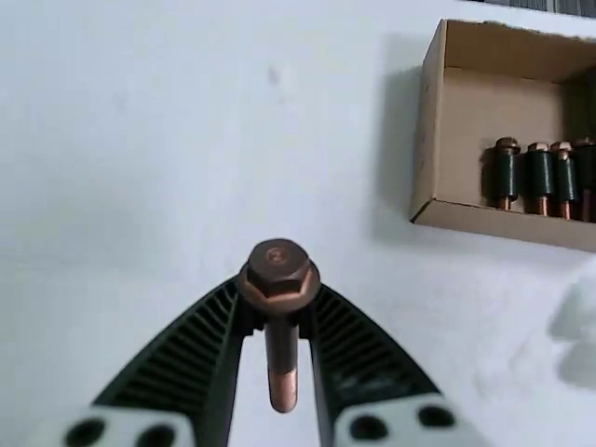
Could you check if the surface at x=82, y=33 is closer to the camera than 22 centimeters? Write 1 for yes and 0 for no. 0
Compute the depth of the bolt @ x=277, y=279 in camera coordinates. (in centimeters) That's 11.0 centimeters.
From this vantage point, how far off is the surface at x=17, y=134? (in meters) 0.357 meters.
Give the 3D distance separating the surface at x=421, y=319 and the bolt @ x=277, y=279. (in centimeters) approx 22.6 centimeters
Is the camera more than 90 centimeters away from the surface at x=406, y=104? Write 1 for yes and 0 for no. 0
